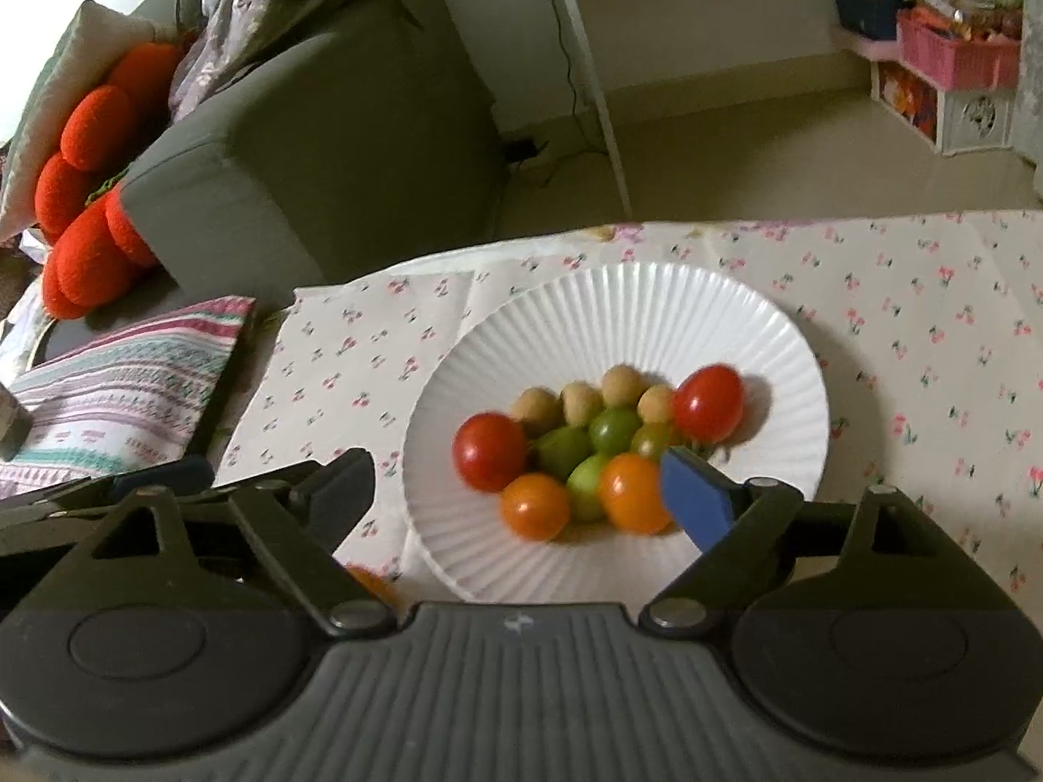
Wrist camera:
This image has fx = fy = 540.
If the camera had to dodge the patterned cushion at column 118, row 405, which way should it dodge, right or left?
right
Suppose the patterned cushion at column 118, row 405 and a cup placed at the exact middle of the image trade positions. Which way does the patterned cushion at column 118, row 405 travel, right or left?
right
